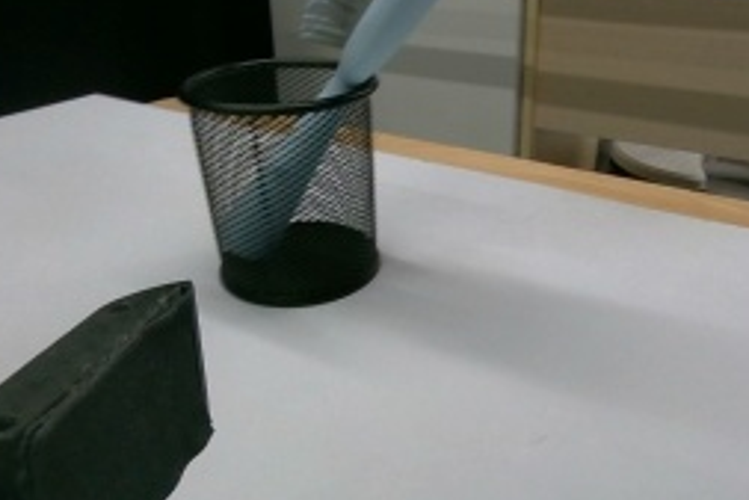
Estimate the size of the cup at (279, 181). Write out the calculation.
Physical size ≈ 12.4 cm
Edge pixels: (279, 60), (279, 303)
Size in the image = 303 - 60 = 243 px
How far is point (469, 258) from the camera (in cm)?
35.0
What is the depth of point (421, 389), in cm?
25.7
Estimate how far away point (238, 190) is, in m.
0.287
